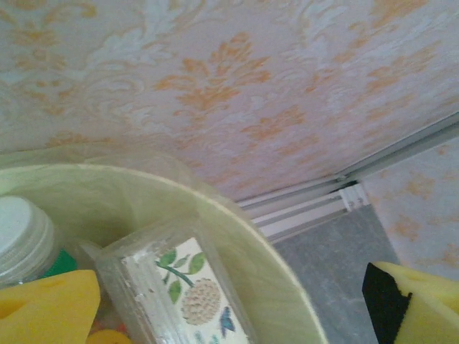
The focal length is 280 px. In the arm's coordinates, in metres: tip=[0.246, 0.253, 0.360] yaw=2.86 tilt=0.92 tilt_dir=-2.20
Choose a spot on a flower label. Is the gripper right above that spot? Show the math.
Flower label: at (188, 287)
Where the gripper would land: (183, 281)
Offset right in the picture: about 0.003 m
Offset up in the picture: about -0.003 m
Picture right, in the arm's axes = (cos(yaw), sin(yaw)) = (cos(2.86), sin(2.86)) = (-0.961, 0.278)
Picture up, in the arm's axes = (-sin(yaw), cos(yaw)) = (-0.278, -0.961)
Move = offset right * picture right + offset up * picture up = 0.003 * (-0.961, 0.278) + (-0.003) * (-0.278, -0.961) = (-0.002, 0.004) m
Target = tip + move = (0.246, 0.253) + (-0.002, 0.004) = (0.244, 0.257) m
Length of the move = sqrt((-0.002)^2 + 0.004^2) = 0.004 m
Lined up (within 0.02 m)? 0.004 < 0.02, so yes
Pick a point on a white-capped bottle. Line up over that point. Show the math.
White-capped bottle: at (21, 236)
Where the gripper would land: (183, 281)
Offset right in the picture: about -0.077 m
Offset up in the picture: about 0.018 m
Picture right, in the arm's axes = (cos(yaw), sin(yaw)) = (cos(2.86), sin(2.86)) = (-0.961, 0.278)
Picture up, in the arm's axes = (-sin(yaw), cos(yaw)) = (-0.278, -0.961)
Move = offset right * picture right + offset up * picture up = -0.077 * (-0.961, 0.278) + 0.018 * (-0.278, -0.961) = (0.069, -0.039) m
Target = tip + move = (0.246, 0.253) + (0.069, -0.039) = (0.315, 0.214) m
Length of the move = sqrt(0.069^2 + (-0.039)^2) = 0.079 m
Lined up before moving (within 0.02 m)? 0.079 >= 0.02, so no
